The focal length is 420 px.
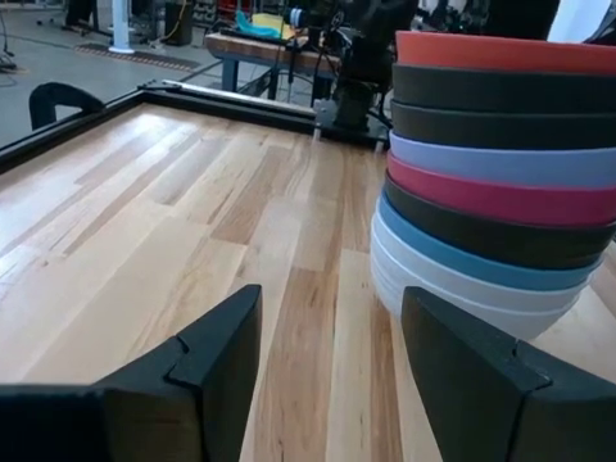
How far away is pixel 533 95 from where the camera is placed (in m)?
0.19

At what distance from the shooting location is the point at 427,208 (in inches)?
9.15

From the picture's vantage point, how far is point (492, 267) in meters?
0.23

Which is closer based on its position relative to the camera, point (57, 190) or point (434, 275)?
point (434, 275)

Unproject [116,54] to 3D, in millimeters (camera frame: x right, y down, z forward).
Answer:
(-2140, -1970, 4591)

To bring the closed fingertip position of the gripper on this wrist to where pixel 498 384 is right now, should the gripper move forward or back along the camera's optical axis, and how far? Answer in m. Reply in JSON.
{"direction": "back", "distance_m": 0.043}

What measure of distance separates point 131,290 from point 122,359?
6.8cm

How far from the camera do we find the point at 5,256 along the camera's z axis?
0.32 meters

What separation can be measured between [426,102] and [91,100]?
1.739ft

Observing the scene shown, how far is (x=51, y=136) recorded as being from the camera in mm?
506

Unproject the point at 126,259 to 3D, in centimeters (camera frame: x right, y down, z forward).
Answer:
(-15.1, 2.4, 34.3)

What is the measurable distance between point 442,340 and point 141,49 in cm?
573.4

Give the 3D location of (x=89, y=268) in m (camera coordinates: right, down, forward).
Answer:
(-0.172, 0.030, 0.324)

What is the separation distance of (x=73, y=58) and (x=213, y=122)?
4396mm

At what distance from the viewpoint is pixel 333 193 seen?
52.6cm

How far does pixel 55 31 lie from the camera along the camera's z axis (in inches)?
197.99

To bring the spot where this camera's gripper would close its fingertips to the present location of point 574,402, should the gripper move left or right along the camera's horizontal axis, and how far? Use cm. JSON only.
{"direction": "right", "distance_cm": 2.5}

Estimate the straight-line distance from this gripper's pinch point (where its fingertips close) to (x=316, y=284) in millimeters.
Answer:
250

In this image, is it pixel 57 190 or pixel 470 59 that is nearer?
pixel 470 59

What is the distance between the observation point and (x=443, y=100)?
209 mm

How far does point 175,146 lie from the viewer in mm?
569

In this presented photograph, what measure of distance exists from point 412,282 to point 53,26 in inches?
253.94

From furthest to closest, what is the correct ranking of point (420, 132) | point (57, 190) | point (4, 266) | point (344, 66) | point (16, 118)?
point (16, 118) > point (344, 66) > point (57, 190) > point (4, 266) > point (420, 132)

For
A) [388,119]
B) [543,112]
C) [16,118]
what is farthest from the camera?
[16,118]

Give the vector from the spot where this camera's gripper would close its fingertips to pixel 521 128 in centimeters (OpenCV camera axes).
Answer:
(9.3, -6.8, 8.9)

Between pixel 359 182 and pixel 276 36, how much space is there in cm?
141.9
